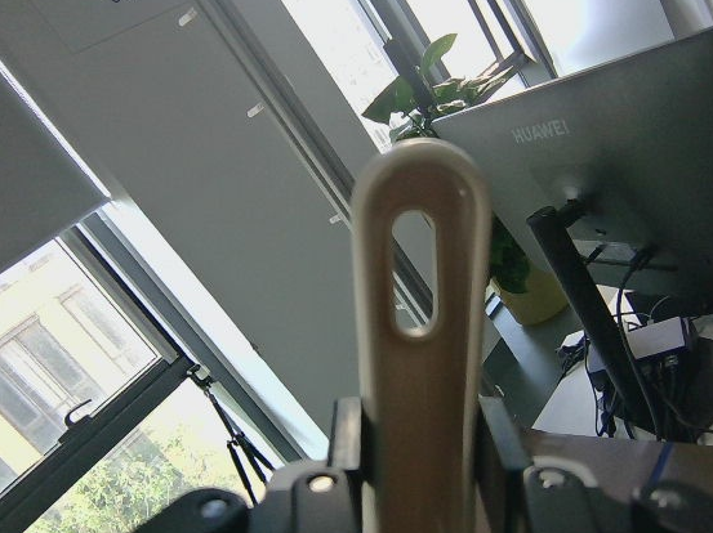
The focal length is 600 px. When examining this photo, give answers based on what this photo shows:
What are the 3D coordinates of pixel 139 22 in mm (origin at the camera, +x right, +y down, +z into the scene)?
(-580, -655, 1650)

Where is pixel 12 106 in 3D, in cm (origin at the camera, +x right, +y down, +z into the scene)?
(-86.5, -40.4, 155.2)

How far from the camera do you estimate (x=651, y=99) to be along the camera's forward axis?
0.544m

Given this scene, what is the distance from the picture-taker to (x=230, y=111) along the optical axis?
1.781 metres

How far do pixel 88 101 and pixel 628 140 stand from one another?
1.387m

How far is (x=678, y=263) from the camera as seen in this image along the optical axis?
2.251 ft

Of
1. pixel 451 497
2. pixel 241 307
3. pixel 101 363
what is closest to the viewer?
pixel 451 497

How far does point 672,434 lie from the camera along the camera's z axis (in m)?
0.732

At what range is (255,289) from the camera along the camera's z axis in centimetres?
178.2

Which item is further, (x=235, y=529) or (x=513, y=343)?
(x=513, y=343)

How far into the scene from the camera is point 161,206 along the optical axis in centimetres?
165.1

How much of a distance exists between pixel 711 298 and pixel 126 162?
1.403 meters

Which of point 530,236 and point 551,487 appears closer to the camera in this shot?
point 551,487

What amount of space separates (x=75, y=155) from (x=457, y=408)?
1.691 metres

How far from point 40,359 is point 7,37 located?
884 millimetres

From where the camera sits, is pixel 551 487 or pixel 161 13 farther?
pixel 161 13

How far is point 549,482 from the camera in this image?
4.18 inches

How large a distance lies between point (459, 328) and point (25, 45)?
5.471ft

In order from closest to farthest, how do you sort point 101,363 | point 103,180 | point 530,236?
point 530,236
point 103,180
point 101,363

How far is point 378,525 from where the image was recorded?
0.515ft

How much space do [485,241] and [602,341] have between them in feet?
2.259

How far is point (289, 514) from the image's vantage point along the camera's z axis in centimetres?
10.1

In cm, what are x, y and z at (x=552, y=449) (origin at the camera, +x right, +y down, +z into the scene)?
(24.7, 23.2, 74.6)
